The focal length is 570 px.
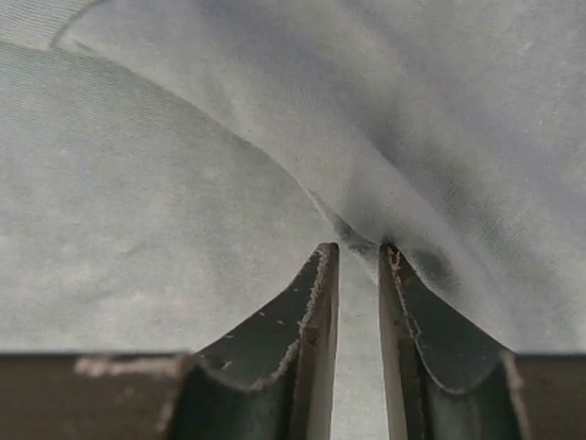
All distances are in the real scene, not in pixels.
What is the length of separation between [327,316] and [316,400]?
0.03 meters

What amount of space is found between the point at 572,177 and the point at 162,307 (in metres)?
0.12

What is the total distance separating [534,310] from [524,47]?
0.252 ft

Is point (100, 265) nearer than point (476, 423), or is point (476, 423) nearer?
point (476, 423)

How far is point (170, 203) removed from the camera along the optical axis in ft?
0.53

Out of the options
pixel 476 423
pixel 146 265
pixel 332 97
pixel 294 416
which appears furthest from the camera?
pixel 146 265

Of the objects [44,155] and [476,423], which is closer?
[476,423]

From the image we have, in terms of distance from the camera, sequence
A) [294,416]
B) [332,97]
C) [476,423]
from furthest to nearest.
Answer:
[332,97] → [294,416] → [476,423]

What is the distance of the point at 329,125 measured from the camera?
0.14 m

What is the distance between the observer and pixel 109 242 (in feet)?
0.55

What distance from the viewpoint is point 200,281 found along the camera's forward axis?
0.554ft

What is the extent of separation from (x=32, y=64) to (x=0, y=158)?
0.03 m

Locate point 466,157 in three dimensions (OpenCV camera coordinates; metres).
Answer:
(0.047, -0.017, 0.149)

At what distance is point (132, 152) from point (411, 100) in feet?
0.25

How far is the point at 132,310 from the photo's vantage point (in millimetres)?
173

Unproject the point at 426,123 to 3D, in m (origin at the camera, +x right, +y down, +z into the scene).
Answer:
(0.036, -0.026, 0.148)

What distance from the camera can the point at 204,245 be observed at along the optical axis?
165 millimetres

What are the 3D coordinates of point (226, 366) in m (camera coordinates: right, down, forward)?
(-0.009, 0.019, 0.077)

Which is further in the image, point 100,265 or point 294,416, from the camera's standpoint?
point 100,265

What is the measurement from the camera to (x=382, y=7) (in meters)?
0.14

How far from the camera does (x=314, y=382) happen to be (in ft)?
0.28

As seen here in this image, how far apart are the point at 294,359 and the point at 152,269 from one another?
97 millimetres

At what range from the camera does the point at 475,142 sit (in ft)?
0.49
